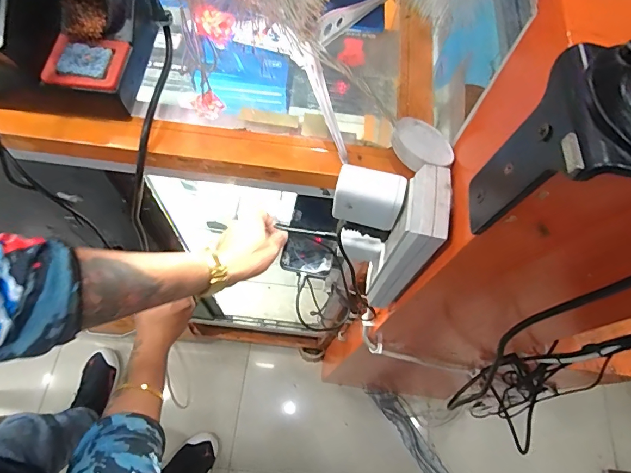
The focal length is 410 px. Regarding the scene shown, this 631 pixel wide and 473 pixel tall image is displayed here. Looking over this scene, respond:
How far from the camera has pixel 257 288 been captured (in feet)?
3.687

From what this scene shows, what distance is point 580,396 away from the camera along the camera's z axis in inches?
54.26

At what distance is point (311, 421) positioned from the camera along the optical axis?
4.232ft

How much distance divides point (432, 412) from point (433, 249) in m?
1.153

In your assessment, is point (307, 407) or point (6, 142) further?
point (307, 407)

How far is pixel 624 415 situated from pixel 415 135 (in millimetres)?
1459

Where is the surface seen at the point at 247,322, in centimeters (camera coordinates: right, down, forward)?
(-17.8, 22.4, 107.2)

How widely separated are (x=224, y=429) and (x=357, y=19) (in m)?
1.214

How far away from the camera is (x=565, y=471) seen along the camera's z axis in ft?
4.212

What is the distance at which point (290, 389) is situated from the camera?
1328mm

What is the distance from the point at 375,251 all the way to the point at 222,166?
17.0cm

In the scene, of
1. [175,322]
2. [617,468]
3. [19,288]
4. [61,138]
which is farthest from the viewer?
[617,468]

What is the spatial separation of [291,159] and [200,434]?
1.133 metres

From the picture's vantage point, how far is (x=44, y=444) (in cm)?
76.0

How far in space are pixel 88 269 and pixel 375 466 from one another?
1169 millimetres

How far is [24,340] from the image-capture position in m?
0.330

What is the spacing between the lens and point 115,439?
420 millimetres

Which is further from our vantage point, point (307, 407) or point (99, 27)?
point (307, 407)

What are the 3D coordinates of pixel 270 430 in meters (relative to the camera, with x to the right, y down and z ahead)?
(-0.140, 0.603, 1.275)

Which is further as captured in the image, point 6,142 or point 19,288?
point 6,142

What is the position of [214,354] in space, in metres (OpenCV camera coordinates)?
(-0.329, 0.384, 1.330)

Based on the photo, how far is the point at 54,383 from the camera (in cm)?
124.6

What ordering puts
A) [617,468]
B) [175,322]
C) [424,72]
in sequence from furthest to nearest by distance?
[617,468]
[175,322]
[424,72]
